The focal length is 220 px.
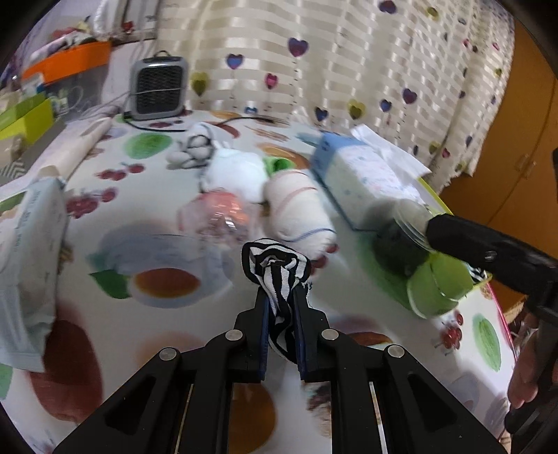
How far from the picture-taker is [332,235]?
0.17m

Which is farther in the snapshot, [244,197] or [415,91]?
[415,91]

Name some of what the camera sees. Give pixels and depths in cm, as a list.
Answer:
- striped sock (277, 276): 11.1 cm
- tabletop (167, 335): 11.7 cm

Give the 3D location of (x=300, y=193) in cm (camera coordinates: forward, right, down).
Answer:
(17.6, 1.9, -3.6)

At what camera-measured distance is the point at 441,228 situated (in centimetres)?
8.6

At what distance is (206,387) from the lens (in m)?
0.05

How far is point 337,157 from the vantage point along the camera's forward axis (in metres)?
0.25

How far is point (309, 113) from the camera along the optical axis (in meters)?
0.60

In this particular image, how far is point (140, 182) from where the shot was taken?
204mm

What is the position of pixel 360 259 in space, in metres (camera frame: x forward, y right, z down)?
(0.210, 0.085, 0.023)

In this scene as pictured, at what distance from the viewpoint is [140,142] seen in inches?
10.38

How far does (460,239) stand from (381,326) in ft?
0.37

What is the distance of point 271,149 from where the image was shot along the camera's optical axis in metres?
0.33

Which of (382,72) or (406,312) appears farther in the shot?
(382,72)

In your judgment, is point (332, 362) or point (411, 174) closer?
point (332, 362)

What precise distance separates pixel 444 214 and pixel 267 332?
104 mm

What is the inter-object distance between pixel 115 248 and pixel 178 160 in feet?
0.41

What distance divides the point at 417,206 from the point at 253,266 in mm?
195
